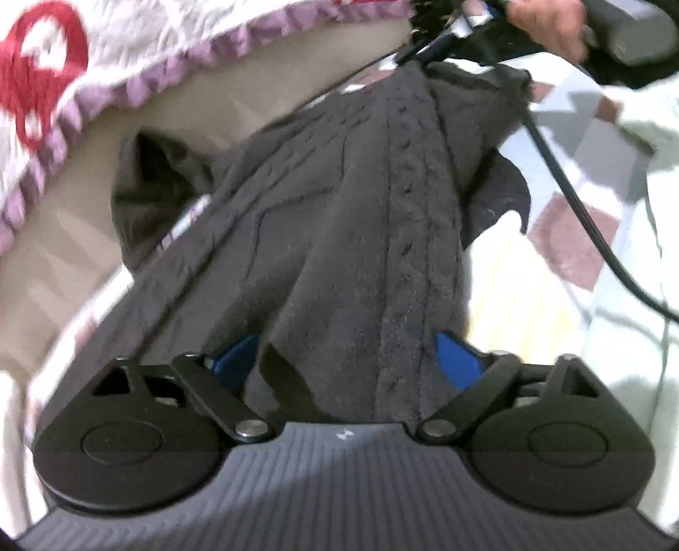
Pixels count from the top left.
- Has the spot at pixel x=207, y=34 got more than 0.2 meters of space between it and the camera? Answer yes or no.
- yes
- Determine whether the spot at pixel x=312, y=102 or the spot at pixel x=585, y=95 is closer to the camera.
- The spot at pixel x=585, y=95, it seems.
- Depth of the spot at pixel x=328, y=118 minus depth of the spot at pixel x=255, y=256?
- 0.093 meters more distance.
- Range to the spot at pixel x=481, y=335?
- Estimated at 0.155 meters.
